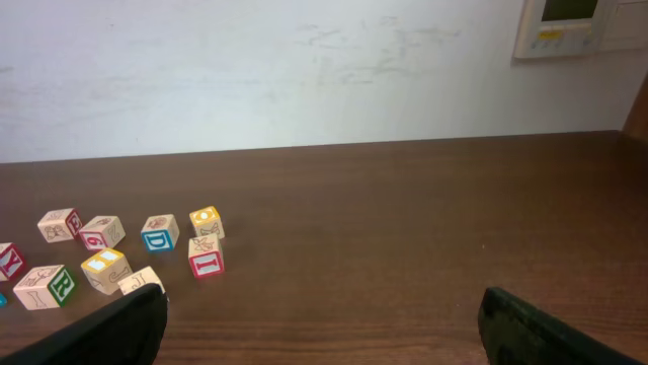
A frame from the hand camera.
| depth at point [516, 173] | 50 cm |
| depth at point [47, 249] | 40 cm |
| depth at point [540, 93] | 58 cm |
| depth at point [179, 198] | 49 cm |
| depth at point [446, 42] | 53 cm |
| depth at point [93, 242] | 38 cm |
